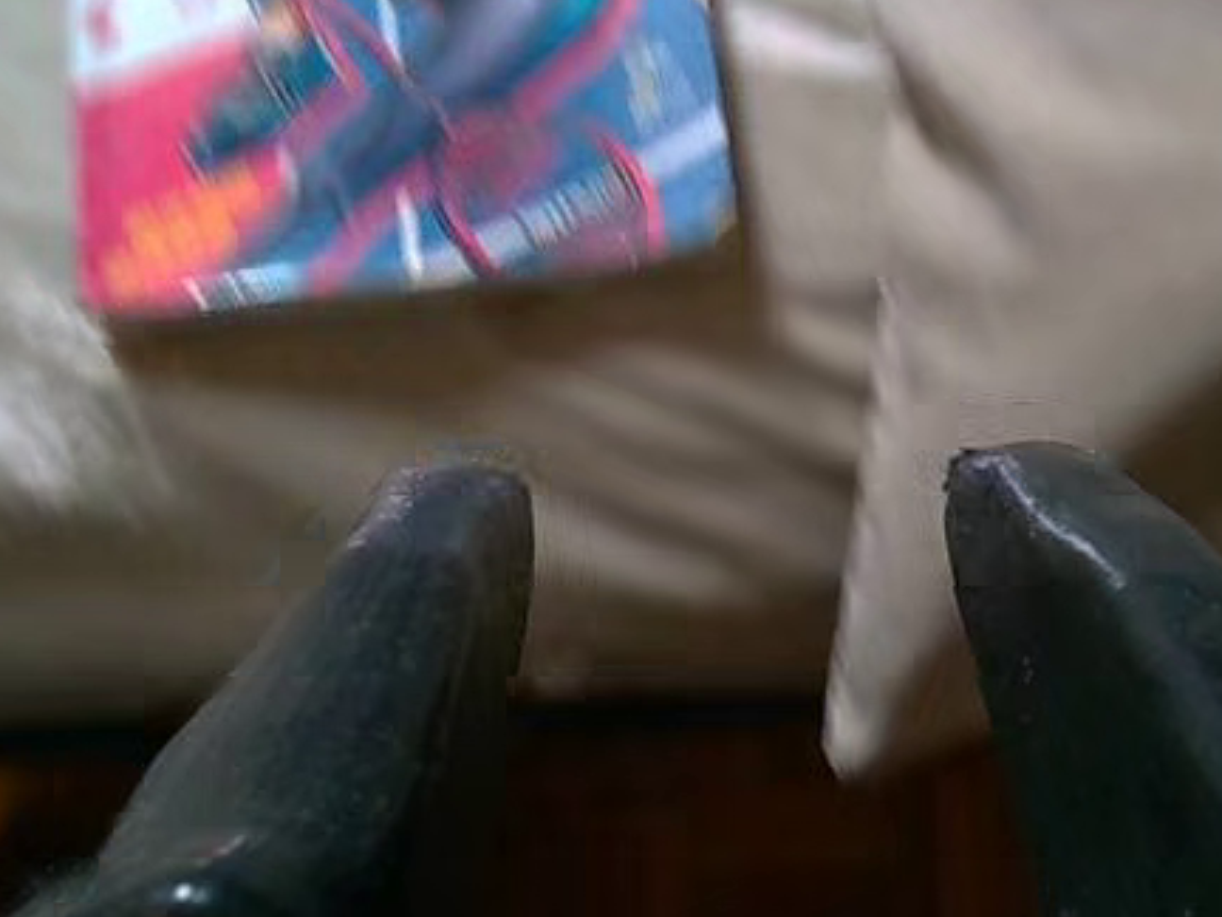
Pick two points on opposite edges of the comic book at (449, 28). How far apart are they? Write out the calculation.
Real size ≈ 15.4 cm
Edge pixels: (70, 45), (706, 17)
Size in pixels = sqrt((706 - 70)^2 + (45 - 17)^2) = 637 px
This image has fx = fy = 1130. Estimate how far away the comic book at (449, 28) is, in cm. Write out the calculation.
Distance = focal length * real size / size in pixels = 1130 * 15.4 / 637 = 27.3 cm
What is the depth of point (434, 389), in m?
0.273
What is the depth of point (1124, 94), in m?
0.194
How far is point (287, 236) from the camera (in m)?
0.267
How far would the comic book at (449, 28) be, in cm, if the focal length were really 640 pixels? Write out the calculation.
Distance = focal length * real size / size in pixels = 640 * 15.4 / 637 = 15.5 cm
